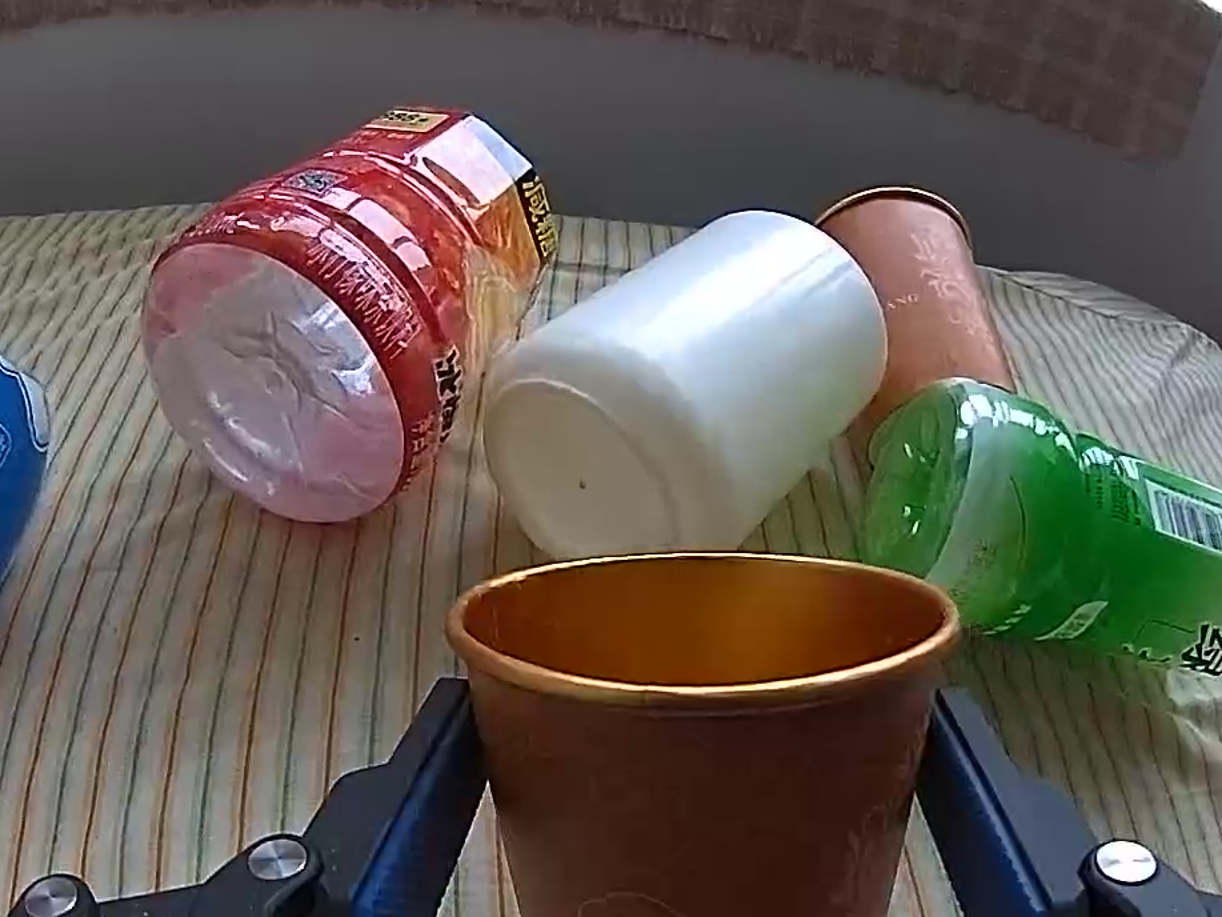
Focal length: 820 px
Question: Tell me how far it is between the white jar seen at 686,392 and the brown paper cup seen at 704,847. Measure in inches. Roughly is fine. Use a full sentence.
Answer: Taking depth into account, the white jar seen at 686,392 and the brown paper cup seen at 704,847 are 4 in apart.

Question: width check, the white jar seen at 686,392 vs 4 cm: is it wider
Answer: Yes.

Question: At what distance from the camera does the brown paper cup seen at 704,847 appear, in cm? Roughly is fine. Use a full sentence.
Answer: The z-distance from the camera to the brown paper cup seen at 704,847 is 8 cm.

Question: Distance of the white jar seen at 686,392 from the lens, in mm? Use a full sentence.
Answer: Seen from the camera, the white jar seen at 686,392 lies at a depth of 165 mm.

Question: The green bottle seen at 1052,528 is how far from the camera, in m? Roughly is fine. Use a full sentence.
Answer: The green bottle seen at 1052,528 has a depth from the camera of 0.19 m.

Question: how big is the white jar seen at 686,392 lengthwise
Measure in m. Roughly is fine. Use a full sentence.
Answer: The maximum extent of the white jar seen at 686,392 is roughly 0.11 m.

